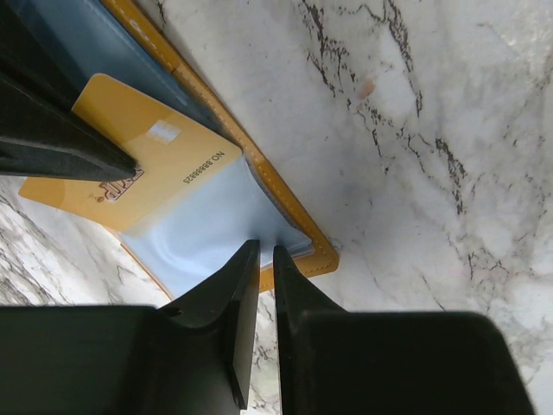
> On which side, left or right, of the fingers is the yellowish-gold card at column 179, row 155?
left
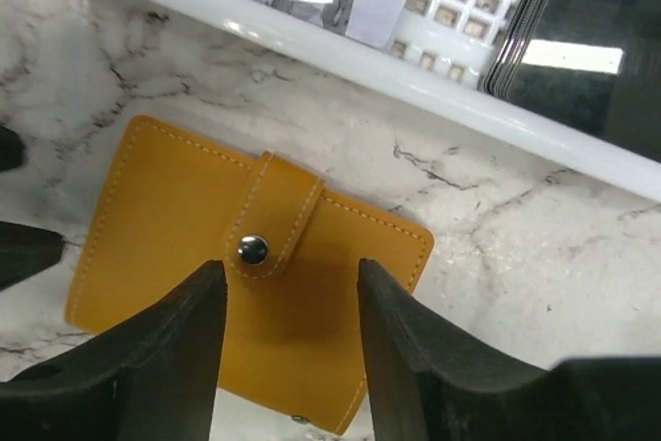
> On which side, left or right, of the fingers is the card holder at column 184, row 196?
left
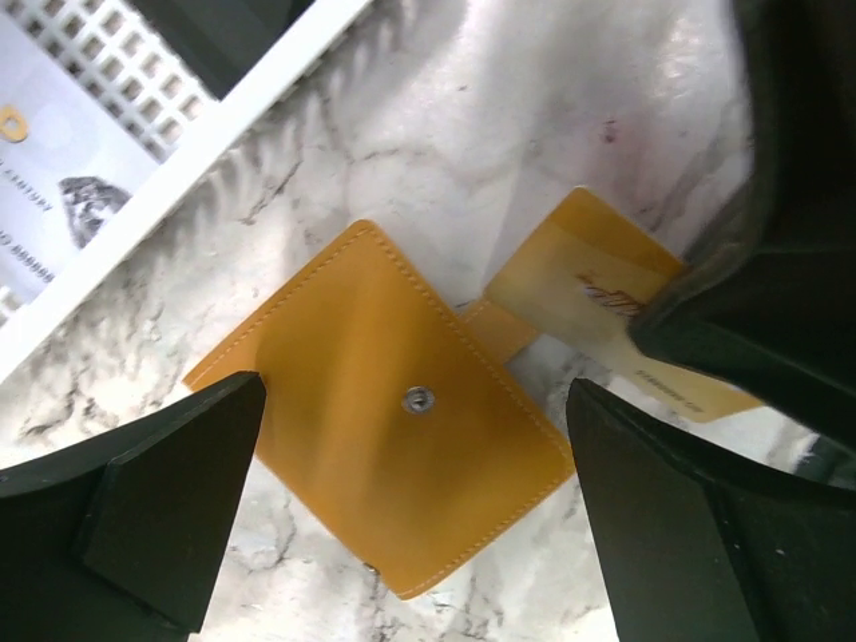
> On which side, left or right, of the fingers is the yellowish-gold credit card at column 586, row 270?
right
